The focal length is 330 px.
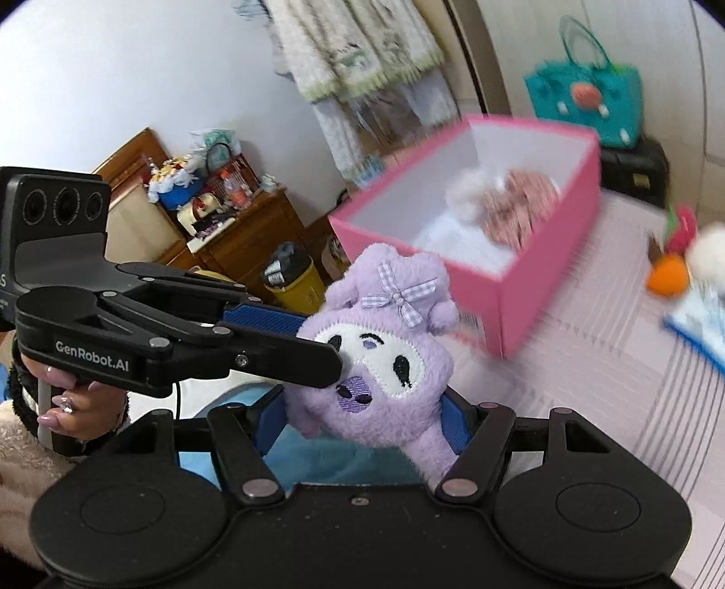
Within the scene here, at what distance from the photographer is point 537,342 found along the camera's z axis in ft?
0.947

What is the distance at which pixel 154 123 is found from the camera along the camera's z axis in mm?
1131

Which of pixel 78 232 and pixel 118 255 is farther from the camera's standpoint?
pixel 118 255

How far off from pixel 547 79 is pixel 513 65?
274 mm

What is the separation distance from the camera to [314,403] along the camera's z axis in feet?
0.417

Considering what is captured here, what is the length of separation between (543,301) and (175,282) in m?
0.313

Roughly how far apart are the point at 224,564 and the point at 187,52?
1729mm

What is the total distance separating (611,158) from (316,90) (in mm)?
908

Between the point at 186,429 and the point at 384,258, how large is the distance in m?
0.107

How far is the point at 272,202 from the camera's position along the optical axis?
1.279 metres

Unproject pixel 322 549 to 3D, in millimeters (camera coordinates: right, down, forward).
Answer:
(-6, 36, 42)

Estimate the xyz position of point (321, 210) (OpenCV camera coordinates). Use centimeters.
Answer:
(-20.9, -58.8, 182.2)

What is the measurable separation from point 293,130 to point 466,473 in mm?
1781

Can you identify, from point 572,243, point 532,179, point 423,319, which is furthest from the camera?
point 532,179

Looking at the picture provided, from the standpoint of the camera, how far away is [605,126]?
0.595 meters

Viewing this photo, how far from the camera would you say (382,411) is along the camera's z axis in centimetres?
12.3

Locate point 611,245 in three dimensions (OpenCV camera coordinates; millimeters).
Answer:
(303, -83, 315)

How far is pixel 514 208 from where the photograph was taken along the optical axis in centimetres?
36.5

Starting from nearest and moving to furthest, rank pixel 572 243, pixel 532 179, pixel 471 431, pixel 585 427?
pixel 585 427
pixel 471 431
pixel 572 243
pixel 532 179

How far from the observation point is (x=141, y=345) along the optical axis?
0.315 ft

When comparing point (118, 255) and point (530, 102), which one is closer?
point (530, 102)

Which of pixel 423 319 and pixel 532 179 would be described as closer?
pixel 423 319

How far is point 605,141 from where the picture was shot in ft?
2.058
